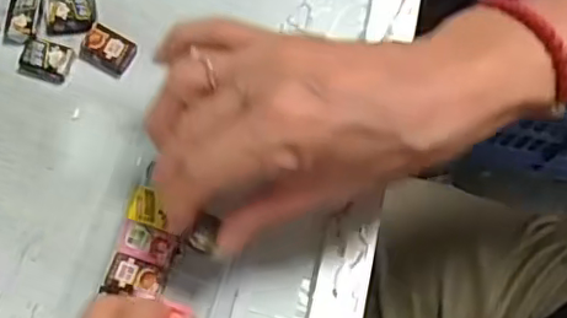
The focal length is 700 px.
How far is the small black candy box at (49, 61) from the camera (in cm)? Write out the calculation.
Endpoints: (21, 52), (70, 69)
Actual size ≈ 2.7 cm
Size in the image = √((70 - 21)² + (69 - 52)²) = 52 px
Depth = focal length · actual size / size in the image = 700 · 2.7 / 52 = 36.3 cm
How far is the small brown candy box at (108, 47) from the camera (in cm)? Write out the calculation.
Endpoints: (84, 37), (131, 64)
Actual size ≈ 2.8 cm
Size in the image = √((131 - 84)² + (64 - 37)²) = 54 px
Depth = focal length · actual size / size in the image = 700 · 2.8 / 54 = 36.3 cm
